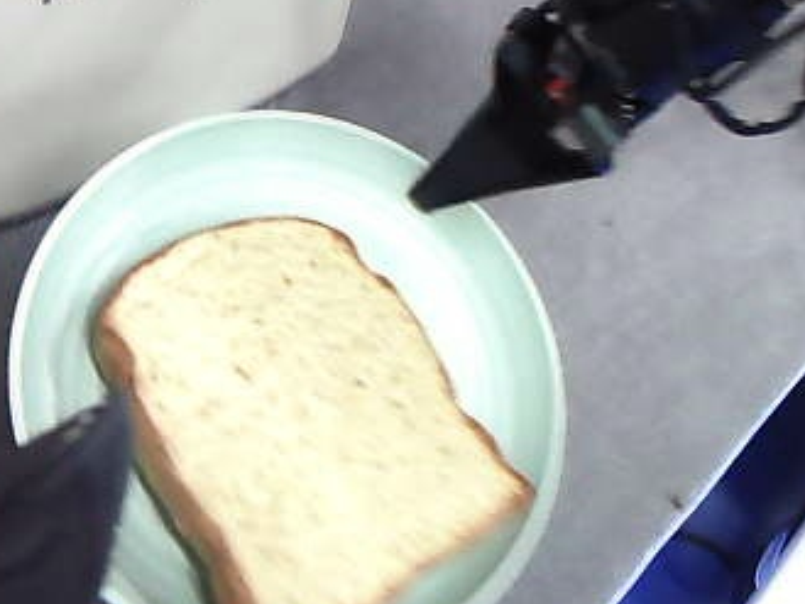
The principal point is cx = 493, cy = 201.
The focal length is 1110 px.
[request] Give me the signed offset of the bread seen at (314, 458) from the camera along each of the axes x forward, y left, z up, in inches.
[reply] [16.3, 2.6, -3.8]
